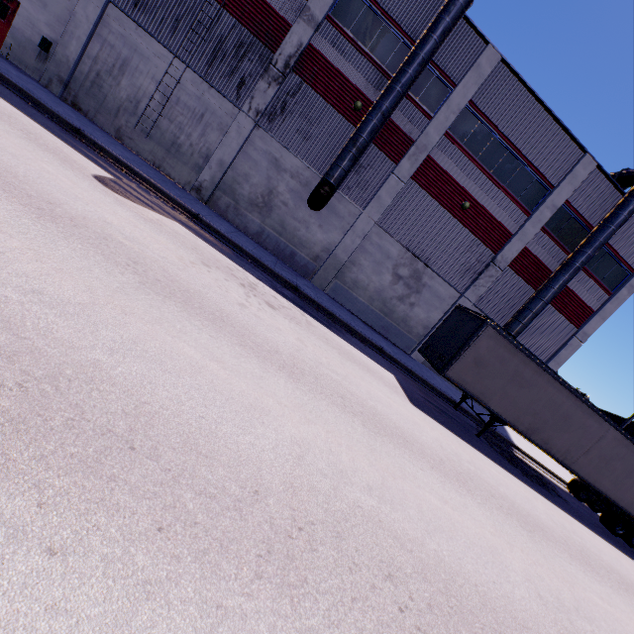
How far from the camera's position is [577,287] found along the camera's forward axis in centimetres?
1995

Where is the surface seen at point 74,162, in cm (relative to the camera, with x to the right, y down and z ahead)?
(-673, -428, 881)

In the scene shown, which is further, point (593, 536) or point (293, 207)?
point (293, 207)

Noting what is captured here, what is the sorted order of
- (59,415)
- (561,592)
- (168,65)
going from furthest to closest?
(168,65), (561,592), (59,415)

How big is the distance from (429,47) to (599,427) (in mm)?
18229

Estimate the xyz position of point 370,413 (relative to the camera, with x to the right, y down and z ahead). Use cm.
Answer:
(127, 227, 744)

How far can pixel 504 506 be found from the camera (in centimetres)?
810

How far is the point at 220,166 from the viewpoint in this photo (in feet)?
54.1

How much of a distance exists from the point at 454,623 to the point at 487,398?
10.9m

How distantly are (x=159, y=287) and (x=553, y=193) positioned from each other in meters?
21.4

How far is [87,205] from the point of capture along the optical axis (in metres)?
6.81

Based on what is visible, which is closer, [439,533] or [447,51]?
[439,533]

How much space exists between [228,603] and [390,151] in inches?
746

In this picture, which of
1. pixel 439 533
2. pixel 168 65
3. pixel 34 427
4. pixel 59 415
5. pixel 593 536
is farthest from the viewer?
pixel 168 65

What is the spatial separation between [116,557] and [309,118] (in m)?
18.5

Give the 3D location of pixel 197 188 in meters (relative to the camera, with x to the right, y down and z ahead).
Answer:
(-6.30, -6.77, 16.72)

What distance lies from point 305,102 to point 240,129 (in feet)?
11.8

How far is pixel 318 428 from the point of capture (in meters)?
5.22

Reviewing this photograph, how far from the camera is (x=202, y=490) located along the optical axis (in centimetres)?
287

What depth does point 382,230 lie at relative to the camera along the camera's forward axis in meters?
18.2

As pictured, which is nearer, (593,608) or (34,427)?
(34,427)

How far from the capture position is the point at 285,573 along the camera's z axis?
2730 millimetres

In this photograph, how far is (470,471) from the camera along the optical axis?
8734 mm
